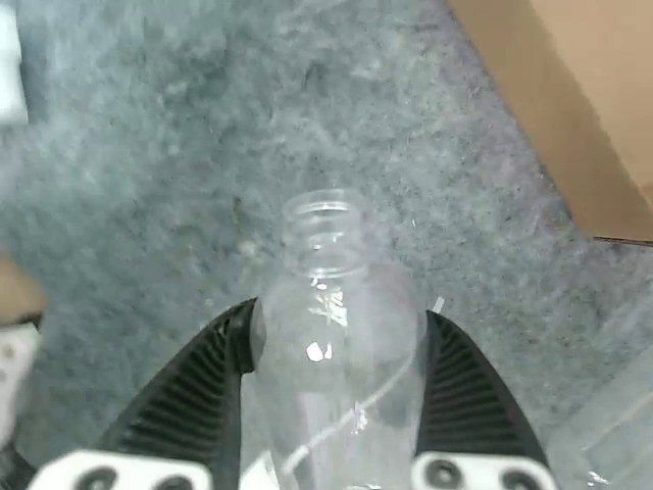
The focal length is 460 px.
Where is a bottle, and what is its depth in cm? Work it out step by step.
Pixel: (359, 413)
Endpoints: (251, 339), (422, 339)
Apparent size = 422 − 251 = 171 px
Physical size ≈ 4.5 cm
Depth = focal length × physical size / apparent size = 460 × 4.5 / 171 = 12.1 cm
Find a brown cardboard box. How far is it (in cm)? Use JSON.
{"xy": [576, 92], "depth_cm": 15.7}
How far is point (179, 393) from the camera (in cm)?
9.5
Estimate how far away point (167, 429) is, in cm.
8.7
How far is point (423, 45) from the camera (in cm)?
20.1
